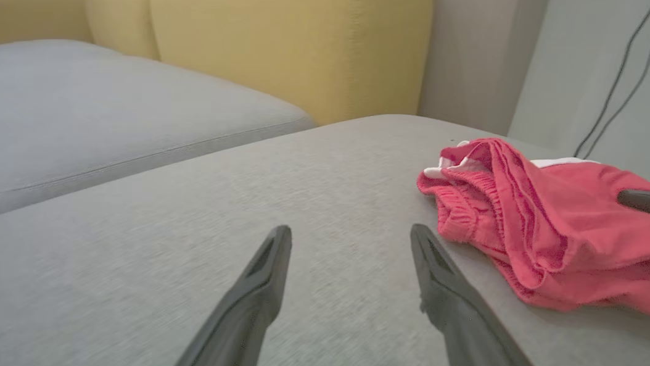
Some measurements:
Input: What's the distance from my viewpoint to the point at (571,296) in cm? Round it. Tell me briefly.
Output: About 14 cm.
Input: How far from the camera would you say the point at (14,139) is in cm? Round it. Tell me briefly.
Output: Looks like 44 cm.
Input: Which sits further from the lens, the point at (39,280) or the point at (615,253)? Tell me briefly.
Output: The point at (39,280) is further away.
